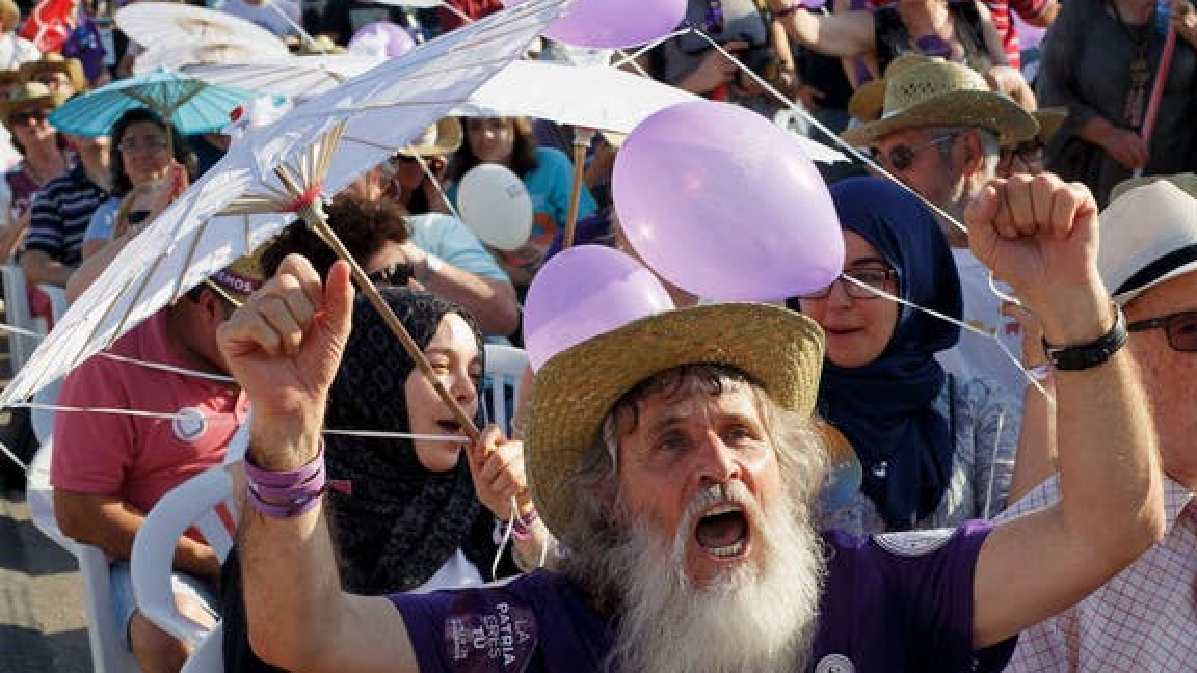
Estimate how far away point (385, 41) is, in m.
6.699
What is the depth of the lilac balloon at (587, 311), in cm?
301.8
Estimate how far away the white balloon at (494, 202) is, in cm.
620.3
